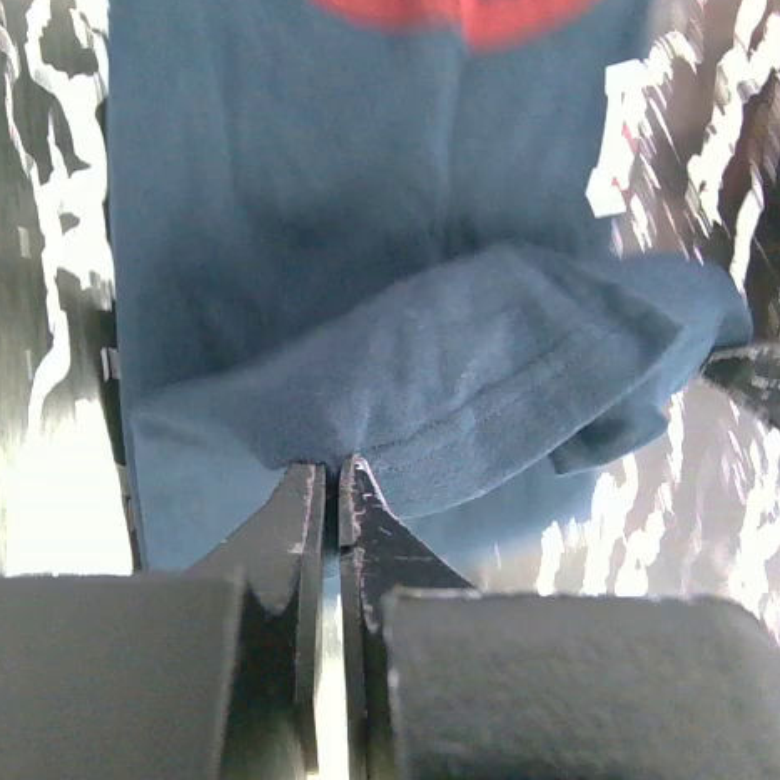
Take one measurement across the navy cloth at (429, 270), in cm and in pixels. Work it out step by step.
Actual span ~ 22.2 cm
Opposite edges: (421, 28), (440, 548)
Span in pixels = sqrt((440 - 421)**2 + (548 - 28)**2) = 520 px
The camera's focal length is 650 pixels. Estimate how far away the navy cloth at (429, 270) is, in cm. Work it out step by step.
Distance from the camera = focal length * actual span / span in pixels = 650 * 22.2 / 520 = 27.8 cm
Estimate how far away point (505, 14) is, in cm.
26.5
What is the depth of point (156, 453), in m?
0.227
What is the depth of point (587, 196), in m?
0.309
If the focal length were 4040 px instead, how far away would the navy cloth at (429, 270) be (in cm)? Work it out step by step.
Distance from the camera = focal length * actual span / span in pixels = 4040 * 22.2 / 520 = 172.5 cm
